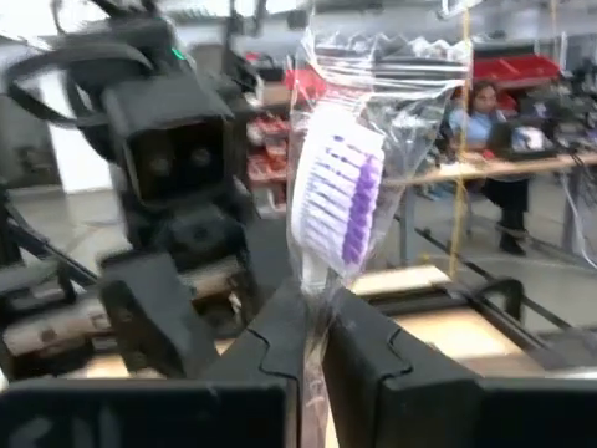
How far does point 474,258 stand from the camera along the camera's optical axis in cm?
301.4

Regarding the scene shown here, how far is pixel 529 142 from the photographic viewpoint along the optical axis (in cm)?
254.4

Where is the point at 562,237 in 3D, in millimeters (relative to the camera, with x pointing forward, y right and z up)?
(2931, 1836, -91)

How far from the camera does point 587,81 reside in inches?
135.24

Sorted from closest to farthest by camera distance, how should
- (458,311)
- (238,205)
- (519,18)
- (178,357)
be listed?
(178,357) < (238,205) < (458,311) < (519,18)

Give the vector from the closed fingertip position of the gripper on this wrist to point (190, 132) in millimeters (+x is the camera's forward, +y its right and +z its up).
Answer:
(54, -47, 57)

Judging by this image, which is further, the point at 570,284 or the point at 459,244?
the point at 459,244

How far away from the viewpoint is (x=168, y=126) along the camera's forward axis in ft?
0.52

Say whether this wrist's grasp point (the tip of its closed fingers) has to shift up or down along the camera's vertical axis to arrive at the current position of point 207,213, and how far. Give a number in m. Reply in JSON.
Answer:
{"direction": "up", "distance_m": 0.024}

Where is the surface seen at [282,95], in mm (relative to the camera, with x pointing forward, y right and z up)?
(2129, -86, 681)

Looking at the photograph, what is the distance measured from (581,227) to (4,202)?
318.6 cm

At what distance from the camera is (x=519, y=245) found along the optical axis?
10.119ft

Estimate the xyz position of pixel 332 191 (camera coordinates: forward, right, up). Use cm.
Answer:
(8.7, 0.7, 0.7)

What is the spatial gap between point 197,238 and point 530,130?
2.89 metres

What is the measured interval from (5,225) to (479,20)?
5.06 m

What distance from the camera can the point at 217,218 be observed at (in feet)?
0.61

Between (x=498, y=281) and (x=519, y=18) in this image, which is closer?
(x=498, y=281)

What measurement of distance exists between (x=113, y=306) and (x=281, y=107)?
6.898 ft

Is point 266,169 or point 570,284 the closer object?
point 266,169

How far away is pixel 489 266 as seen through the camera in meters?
2.85

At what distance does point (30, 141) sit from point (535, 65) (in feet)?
17.19

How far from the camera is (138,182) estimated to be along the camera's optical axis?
0.17 meters

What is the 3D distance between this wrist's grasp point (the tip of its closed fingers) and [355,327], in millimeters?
35

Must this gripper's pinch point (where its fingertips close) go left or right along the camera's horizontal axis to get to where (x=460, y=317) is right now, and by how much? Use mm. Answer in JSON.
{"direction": "right", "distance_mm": 257}

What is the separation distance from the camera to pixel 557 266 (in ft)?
9.09

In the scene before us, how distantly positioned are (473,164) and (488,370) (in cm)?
207.2

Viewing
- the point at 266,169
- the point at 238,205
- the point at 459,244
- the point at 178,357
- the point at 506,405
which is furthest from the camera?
the point at 459,244
